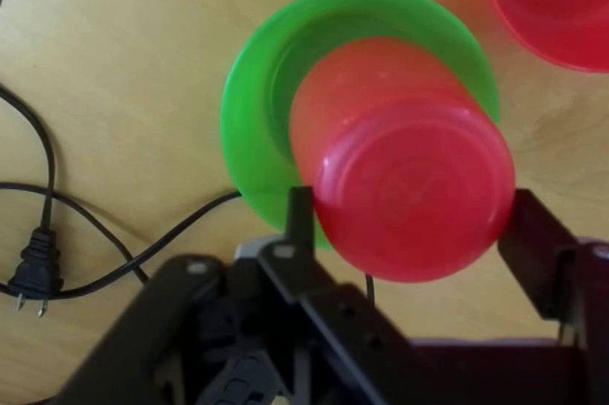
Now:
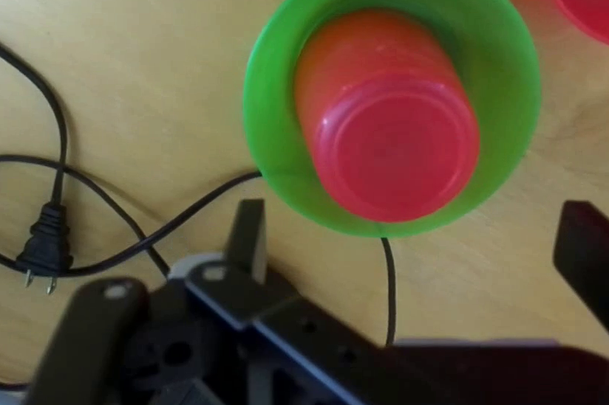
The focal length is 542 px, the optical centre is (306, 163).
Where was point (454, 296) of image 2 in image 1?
[433, 304]
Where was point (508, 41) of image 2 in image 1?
[466, 63]
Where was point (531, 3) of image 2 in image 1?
[490, 25]
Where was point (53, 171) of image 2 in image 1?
[42, 197]
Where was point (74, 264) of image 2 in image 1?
[64, 286]
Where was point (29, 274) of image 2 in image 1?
[21, 298]
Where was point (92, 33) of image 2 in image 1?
[77, 65]
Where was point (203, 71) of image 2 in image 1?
[184, 98]
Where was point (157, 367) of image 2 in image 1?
on the gripper
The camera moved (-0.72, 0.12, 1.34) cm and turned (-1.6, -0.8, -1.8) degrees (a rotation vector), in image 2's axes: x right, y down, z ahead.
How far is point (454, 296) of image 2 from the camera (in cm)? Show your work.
In image 1: (433, 304)
Lens distortion: small
Without the rotation = (433, 304) rotated by (1.6, 0.8, 1.8) degrees = (436, 292)
Parallax in x = 436 − 454 = -18 px
Pixels from centre = 436 − 306 = 130 px
Depth = (focal length × move right − pixels from centre × move ahead) ÷ parallax = (542 × (-0.72) − 130 × 1.34) ÷ (-18) = (-390.24 − 174.2) ÷ (-18) = -564.44 ÷ (-18) = 31.4 cm
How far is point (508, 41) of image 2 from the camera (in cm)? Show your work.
In image 1: (466, 63)
Lens distortion: small
Without the rotation = (466, 63) rotated by (1.6, 0.8, 1.8) degrees = (478, 52)
Parallax in x = 478 − 508 = -30 px
Pixels from centre = 478 − 306 = 172 px
Depth = (focal length × move right − pixels from centre × move ahead) ÷ parallax = (542 × (-0.72) − 172 × 1.34) ÷ (-30) = (-390.24 − 230.48) ÷ (-30) = -620.72 ÷ (-30) = 20.7 cm
